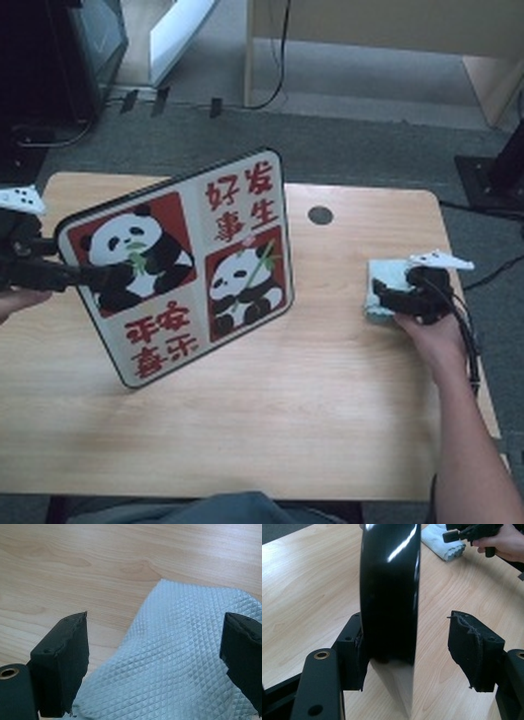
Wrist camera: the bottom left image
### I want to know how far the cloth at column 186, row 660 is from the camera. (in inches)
4.2 in

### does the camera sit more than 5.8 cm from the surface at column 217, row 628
yep

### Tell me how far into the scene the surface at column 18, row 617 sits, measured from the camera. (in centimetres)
17.4 cm

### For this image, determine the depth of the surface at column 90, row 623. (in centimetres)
16.7 cm

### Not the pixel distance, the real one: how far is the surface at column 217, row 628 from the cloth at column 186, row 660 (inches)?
1.0 in

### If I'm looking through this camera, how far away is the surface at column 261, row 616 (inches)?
4.8 in

